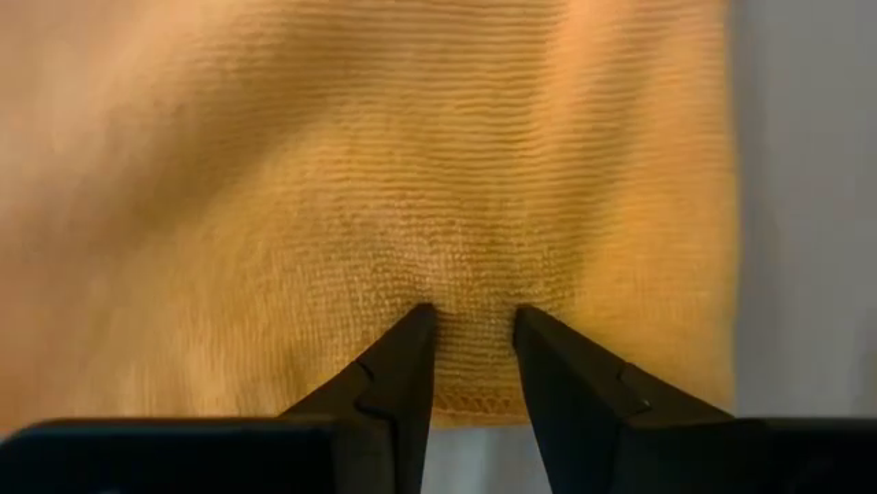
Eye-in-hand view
1. Which way and how far, horizontally and vertically, to line the fingers up with the towel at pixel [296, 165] in centimetres?
left 4.3, then up 3.9
2. Quick one: depth of the towel in centimetres? Just the number.
10.0
